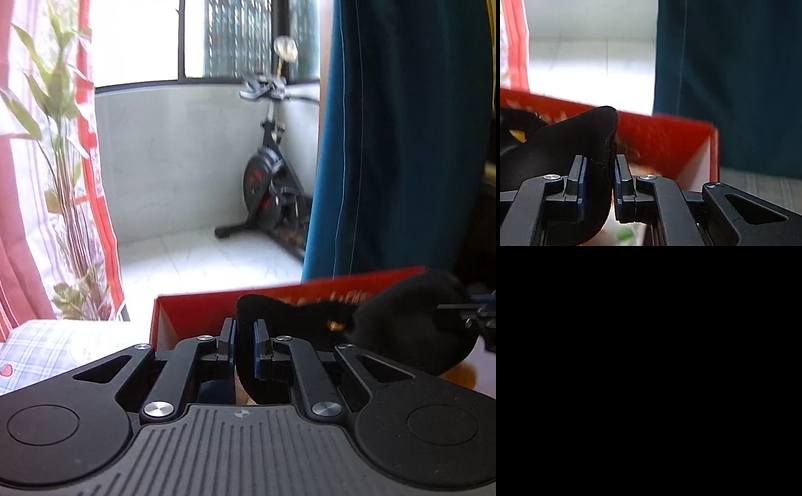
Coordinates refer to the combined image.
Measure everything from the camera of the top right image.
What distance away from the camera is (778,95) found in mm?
348

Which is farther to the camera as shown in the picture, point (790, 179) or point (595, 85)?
point (595, 85)

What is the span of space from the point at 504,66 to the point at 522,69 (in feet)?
0.31

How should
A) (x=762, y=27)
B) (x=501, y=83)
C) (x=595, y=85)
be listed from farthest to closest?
(x=595, y=85) → (x=501, y=83) → (x=762, y=27)

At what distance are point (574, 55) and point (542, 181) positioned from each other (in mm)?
1783

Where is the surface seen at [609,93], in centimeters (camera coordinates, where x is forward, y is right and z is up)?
(147.8, -20.1, 13.8)

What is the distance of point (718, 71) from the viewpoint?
1.171ft

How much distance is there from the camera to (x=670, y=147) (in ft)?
0.88

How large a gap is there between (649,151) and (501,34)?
28.93 inches

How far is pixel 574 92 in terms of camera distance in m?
1.47

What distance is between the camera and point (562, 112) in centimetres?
26.7

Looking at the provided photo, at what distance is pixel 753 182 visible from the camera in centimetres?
40.0

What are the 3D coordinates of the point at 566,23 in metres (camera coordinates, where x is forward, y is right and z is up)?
(1.893, -0.543, 0.643)

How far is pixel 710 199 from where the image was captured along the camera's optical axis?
8.7 cm

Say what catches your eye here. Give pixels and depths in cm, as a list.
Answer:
- red box (667, 141): 26.6 cm

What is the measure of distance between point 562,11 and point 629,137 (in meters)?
1.81

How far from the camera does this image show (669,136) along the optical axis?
26.3 centimetres

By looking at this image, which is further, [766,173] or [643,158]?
[766,173]
